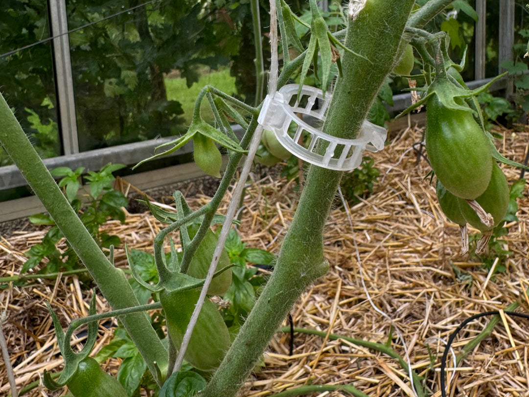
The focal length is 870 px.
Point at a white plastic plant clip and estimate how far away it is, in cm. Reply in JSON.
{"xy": [315, 148], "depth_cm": 29.6}
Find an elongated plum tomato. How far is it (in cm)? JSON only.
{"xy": [457, 150], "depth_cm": 29.2}
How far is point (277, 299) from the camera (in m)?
0.314
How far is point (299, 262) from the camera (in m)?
0.308
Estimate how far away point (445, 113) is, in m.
0.298
